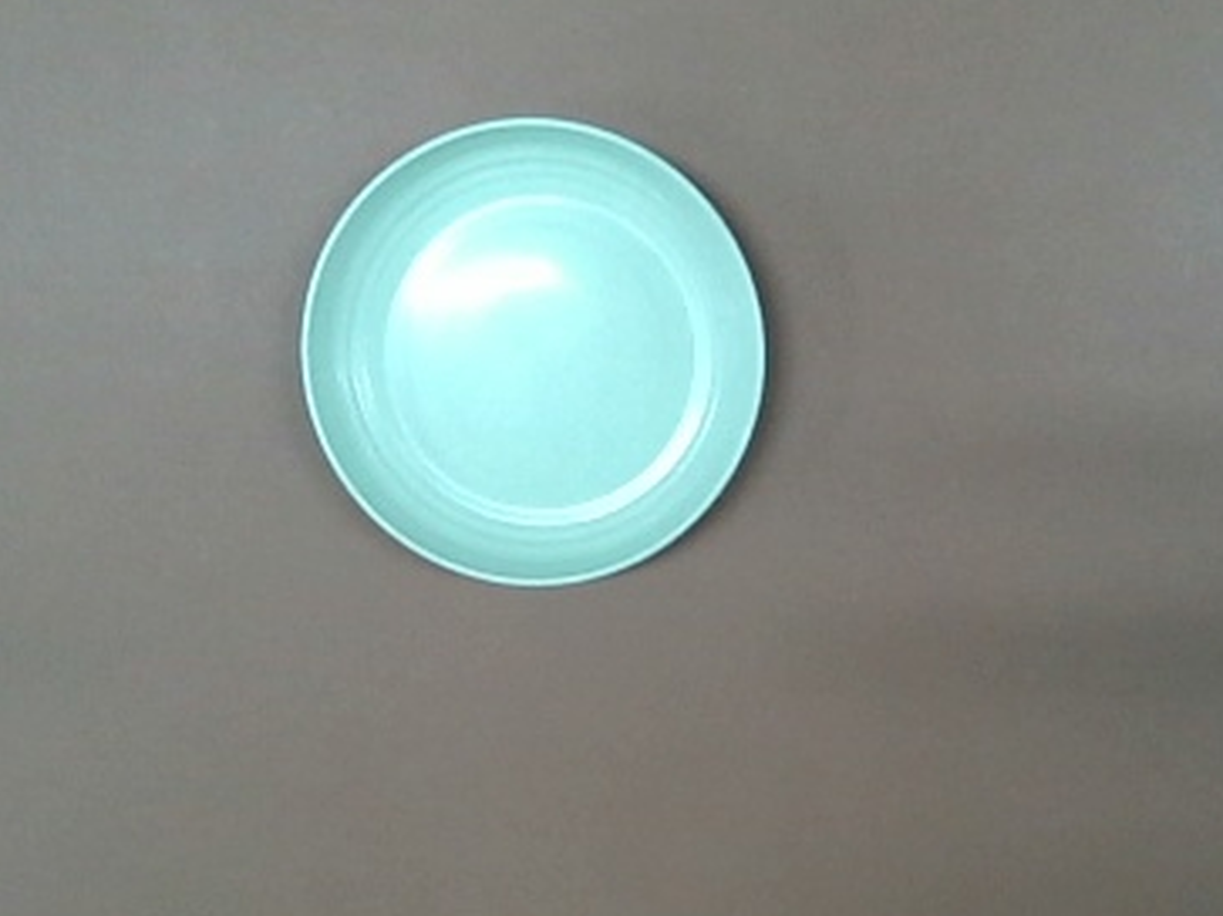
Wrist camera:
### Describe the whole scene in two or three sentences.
A round, pale mint-green plate with a raised rim sits on a plain grey-brown surface. It is empty, and a bright patch of light reflects off its glossy inside. Nothing else is on the surface.

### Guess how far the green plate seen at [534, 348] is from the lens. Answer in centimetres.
58.1 centimetres

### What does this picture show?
It shows an empty, shiny mint-coloured plate on a plain grey-brown surface, seen from above.

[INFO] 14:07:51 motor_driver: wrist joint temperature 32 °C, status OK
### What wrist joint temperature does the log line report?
32 °C

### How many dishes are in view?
Just one

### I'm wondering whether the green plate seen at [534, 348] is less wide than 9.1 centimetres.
no

